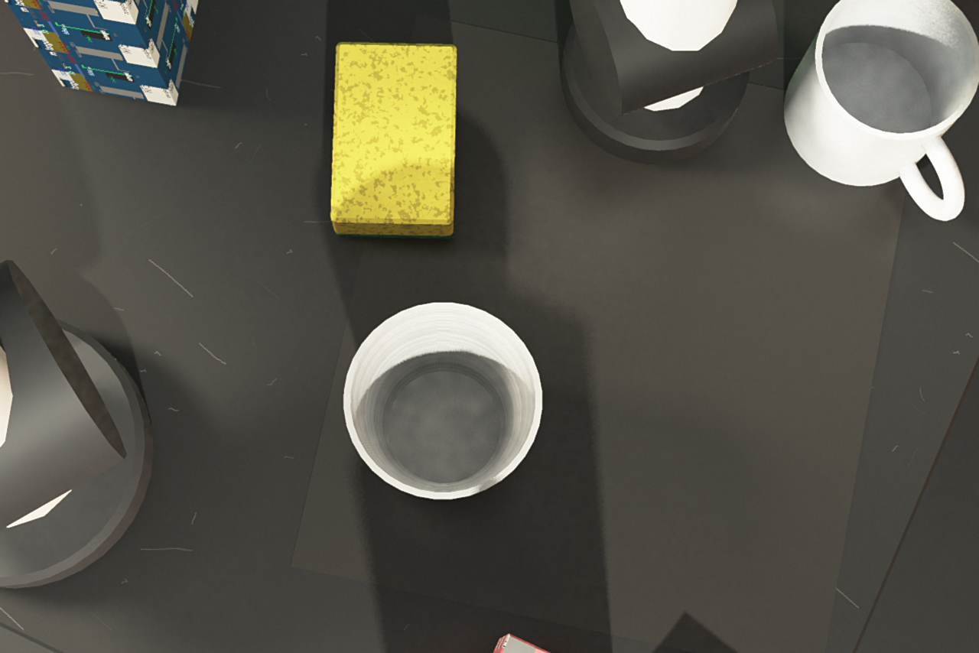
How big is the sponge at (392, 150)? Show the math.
Physical size ~ 9.9 cm
Opposite edges: (391, 237), (395, 42)
Size in the image = sqrt((395 - 391)**2 + (237 - 42)**2) = 195 px
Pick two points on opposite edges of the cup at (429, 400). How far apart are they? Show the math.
Physical size ~ 9.0 cm
Opposite edges: (344, 400), (541, 400)
Size in the image = 541 - 344 = 197 px
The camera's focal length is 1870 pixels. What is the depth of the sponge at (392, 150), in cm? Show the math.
Depth = focal length * physical size / size in the image = 1870 * 9.9 / 195 = 94.9 cm
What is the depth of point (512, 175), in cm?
97.7
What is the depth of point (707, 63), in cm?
87.3
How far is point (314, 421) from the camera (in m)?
0.95
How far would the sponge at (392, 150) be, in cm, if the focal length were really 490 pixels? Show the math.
Depth = focal length * physical size / size in the image = 490 * 9.9 / 195 = 24.9 cm
